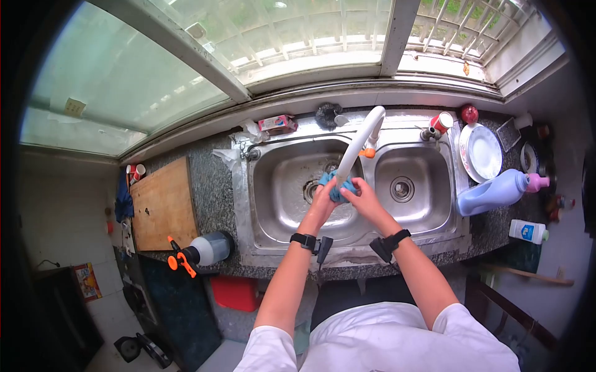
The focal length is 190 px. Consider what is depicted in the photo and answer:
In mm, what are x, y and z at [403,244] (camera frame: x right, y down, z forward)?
(215, 122, 379)

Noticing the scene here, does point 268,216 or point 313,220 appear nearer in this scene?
point 313,220

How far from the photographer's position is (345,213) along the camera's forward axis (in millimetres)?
783

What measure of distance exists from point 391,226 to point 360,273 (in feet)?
0.886

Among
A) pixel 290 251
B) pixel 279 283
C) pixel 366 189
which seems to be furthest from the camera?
pixel 366 189

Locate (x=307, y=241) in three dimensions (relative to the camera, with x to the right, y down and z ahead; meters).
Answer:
(-0.002, 0.119, 0.439)

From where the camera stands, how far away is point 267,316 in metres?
0.315

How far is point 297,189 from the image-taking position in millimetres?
822

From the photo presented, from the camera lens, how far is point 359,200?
0.470 metres

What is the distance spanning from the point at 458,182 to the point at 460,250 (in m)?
0.255

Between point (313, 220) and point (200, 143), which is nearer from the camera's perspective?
point (313, 220)

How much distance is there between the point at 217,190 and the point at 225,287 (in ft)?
2.261

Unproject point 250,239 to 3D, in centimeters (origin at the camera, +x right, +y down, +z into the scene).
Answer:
(-21.2, 18.0, 66.7)

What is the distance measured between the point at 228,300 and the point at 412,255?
1.120 m

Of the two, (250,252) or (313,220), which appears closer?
(313,220)

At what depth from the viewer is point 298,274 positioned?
39.6 centimetres

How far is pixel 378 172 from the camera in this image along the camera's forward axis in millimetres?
727

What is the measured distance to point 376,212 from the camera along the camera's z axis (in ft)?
1.446

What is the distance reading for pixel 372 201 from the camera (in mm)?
458

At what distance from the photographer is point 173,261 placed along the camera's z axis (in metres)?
0.414

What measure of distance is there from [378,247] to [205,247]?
1.730 ft

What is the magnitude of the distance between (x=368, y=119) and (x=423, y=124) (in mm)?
398

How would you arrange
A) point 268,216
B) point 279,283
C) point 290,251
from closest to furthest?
1. point 279,283
2. point 290,251
3. point 268,216
